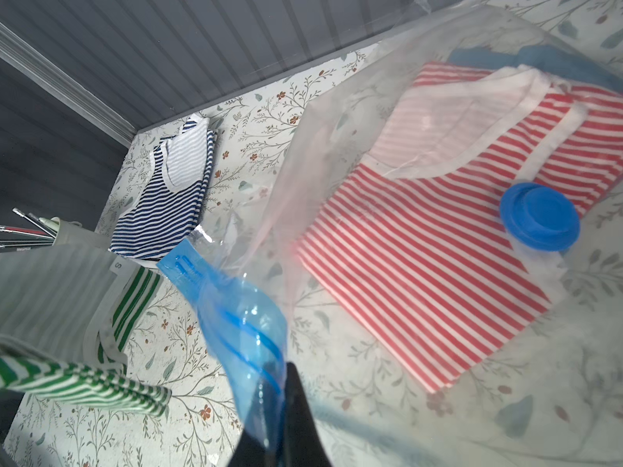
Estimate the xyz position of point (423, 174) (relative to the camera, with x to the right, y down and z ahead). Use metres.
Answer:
(0.109, -0.055, 0.272)

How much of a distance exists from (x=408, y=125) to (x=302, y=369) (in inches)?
10.75

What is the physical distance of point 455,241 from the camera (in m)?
0.24

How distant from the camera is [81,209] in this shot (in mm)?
618

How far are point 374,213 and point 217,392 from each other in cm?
27.6

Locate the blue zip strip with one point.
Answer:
(240, 323)

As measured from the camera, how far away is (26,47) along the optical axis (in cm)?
51.5

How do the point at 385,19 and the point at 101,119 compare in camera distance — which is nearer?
the point at 385,19

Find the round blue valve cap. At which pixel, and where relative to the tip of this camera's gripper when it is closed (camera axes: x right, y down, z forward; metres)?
(540, 216), offset (0.179, -0.061, 0.121)

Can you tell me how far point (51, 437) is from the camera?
0.40 metres

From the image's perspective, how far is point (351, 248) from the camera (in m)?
0.28

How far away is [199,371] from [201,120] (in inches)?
16.98

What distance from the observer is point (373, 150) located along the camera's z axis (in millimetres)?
307

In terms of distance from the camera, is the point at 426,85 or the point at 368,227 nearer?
the point at 368,227

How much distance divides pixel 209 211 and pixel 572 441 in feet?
1.55

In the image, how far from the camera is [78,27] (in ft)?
1.55

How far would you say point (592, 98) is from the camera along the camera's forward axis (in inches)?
9.33

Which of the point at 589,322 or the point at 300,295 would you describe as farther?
the point at 300,295

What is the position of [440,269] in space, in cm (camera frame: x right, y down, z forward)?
(11.2, 2.9, 24.4)
